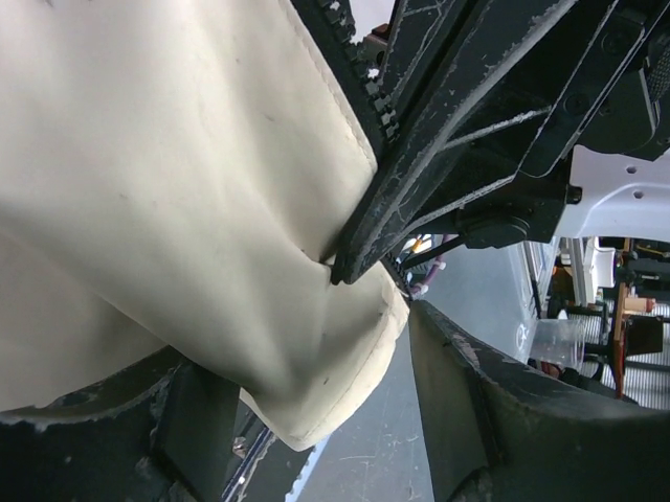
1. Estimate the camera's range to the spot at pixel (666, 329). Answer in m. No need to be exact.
approx. 3.63m
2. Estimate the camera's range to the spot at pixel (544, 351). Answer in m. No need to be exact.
approx. 0.78m
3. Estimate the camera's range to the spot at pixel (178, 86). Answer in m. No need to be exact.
approx. 0.07m
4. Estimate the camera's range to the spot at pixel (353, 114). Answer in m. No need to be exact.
approx. 0.09m
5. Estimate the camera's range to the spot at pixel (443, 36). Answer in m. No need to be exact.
approx. 0.10m
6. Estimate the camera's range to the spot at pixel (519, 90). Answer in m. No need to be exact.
approx. 0.13m
